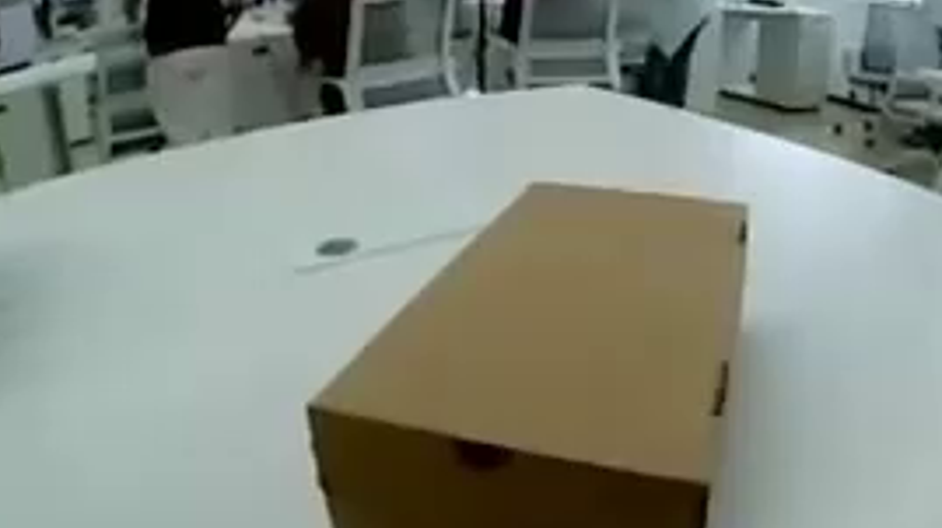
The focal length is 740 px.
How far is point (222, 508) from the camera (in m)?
0.352
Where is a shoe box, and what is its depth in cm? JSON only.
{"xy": [541, 396], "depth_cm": 28.5}
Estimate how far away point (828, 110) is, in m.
4.755
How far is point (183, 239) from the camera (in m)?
0.689
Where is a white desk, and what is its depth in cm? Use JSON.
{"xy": [113, 526], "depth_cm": 33.2}
